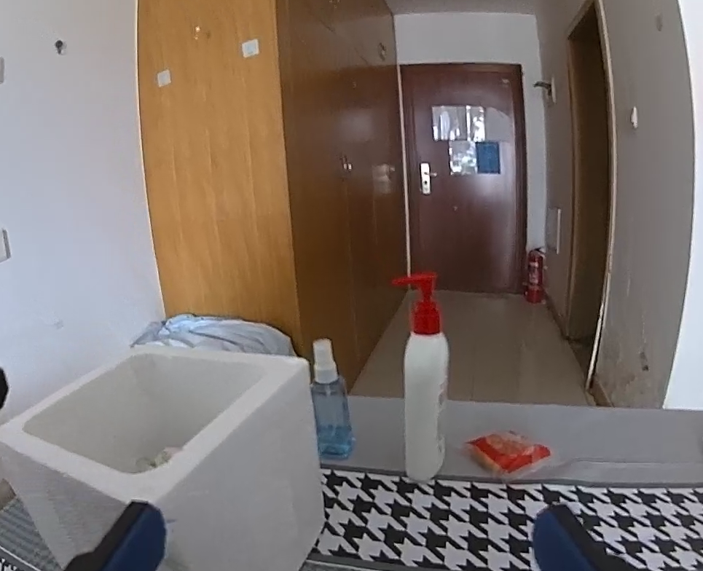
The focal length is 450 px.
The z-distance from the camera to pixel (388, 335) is 2.9 metres.
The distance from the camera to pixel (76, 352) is 1.2 metres.
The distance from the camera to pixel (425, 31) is 3.4 metres.
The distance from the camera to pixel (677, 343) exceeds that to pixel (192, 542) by 0.9 metres.
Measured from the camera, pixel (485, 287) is 3.8 metres away.
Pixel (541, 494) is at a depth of 0.4 metres.
